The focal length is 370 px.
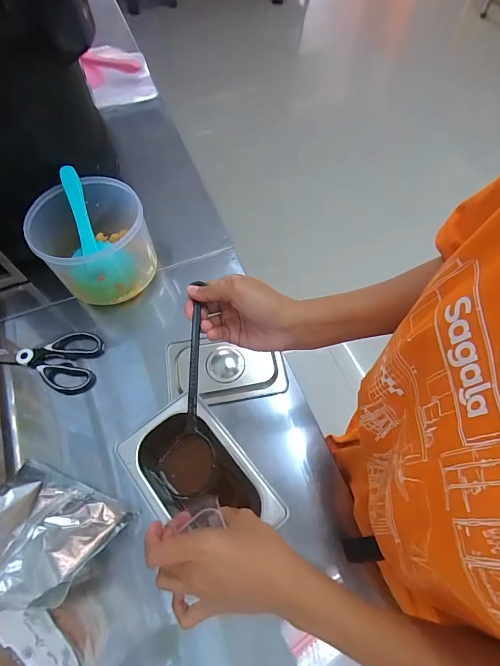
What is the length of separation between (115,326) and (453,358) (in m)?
0.649

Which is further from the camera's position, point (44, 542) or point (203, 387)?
point (203, 387)

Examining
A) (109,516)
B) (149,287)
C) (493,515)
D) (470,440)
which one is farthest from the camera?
(149,287)

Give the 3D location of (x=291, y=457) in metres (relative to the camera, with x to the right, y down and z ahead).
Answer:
(0.076, 0.225, 0.661)

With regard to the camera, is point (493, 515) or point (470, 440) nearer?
point (493, 515)

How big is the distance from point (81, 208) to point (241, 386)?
35.9cm

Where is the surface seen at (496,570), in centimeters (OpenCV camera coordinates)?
(13.0, 12.5, 19.2)

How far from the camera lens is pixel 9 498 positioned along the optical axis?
1.396 ft

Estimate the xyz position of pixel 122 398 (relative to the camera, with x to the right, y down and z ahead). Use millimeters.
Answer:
(-275, 142, 790)

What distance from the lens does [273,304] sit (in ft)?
1.109

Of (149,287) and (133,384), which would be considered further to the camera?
(133,384)

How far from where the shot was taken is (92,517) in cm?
42.8

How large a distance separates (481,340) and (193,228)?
795mm

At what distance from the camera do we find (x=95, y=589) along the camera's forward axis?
0.461 m

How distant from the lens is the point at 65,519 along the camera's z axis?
41.1 cm

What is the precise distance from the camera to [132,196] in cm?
60.4

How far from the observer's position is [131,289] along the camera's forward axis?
617 millimetres

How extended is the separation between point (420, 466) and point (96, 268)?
0.495 meters

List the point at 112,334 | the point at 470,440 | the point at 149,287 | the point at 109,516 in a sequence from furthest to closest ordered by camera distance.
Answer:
the point at 112,334 > the point at 149,287 > the point at 109,516 > the point at 470,440

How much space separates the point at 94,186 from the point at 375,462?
0.560m

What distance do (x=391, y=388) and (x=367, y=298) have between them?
9.7 cm

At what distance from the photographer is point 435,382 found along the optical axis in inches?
9.86

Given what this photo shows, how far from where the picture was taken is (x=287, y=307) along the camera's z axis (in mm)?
339
